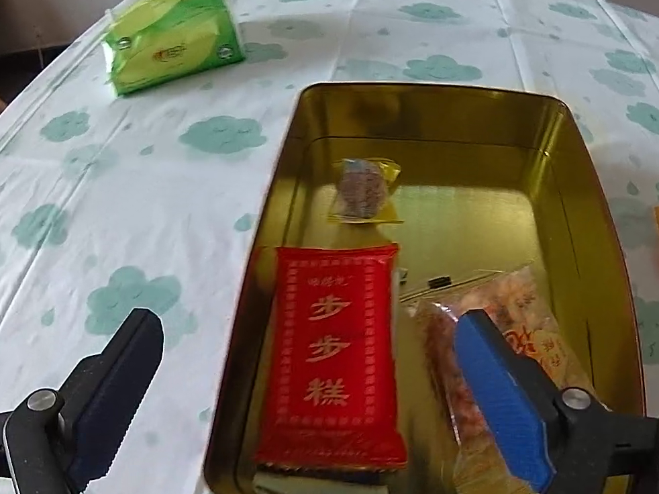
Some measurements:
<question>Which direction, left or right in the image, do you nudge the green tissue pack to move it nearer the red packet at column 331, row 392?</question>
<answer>right</answer>
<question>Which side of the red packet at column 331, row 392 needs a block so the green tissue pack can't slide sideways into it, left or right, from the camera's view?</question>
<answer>left</answer>
